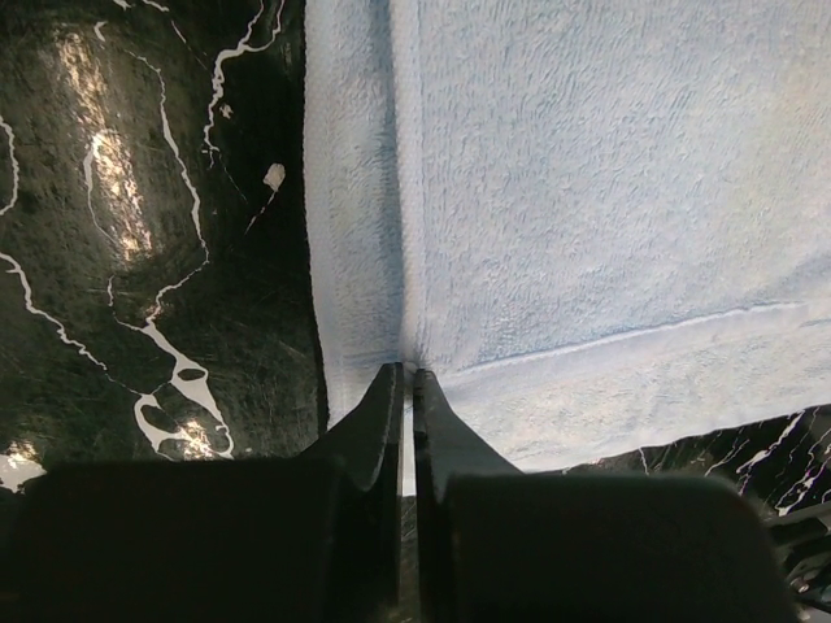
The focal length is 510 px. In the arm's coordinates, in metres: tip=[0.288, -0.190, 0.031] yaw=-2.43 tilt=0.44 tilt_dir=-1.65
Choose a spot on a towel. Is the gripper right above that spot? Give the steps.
Towel: at (569, 195)
Spot straight below the gripper: (392, 345)
Offset right in the image ≈ 0.055 m
Offset up in the image ≈ 0.046 m
Image right, in the arm's axes = (cos(yaw), sin(yaw)) = (cos(-2.43), sin(-2.43)) = (-0.757, -0.653)
Image up, in the arm's axes = (-sin(yaw), cos(yaw)) = (0.653, -0.757)
Move = offset right * image right + offset up * image up = 0.055 * (-0.757, -0.653) + 0.046 * (0.653, -0.757) = (-0.012, -0.071) m
Goal = tip + move = (0.288, -0.190) + (-0.012, -0.071) = (0.276, -0.261) m
Length of the move = sqrt((-0.012)^2 + (-0.071)^2) = 0.072 m
Lined up (within 0.02 m)? 0.072 >= 0.02, so no
